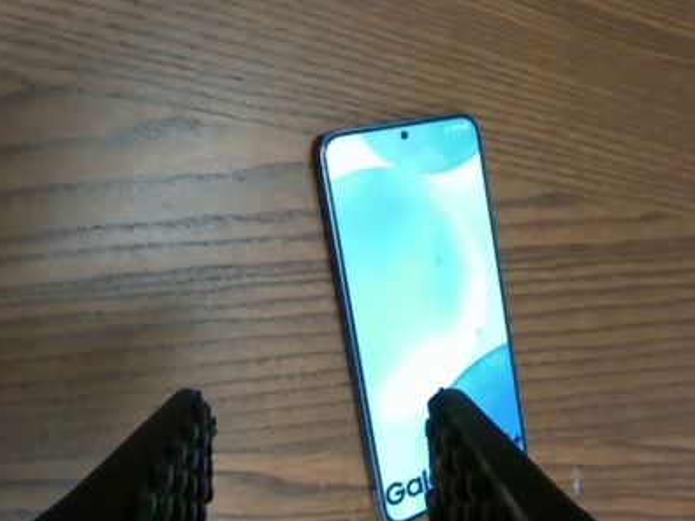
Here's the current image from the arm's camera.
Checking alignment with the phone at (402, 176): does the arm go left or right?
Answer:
Right
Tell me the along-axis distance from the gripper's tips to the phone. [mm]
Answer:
143 mm
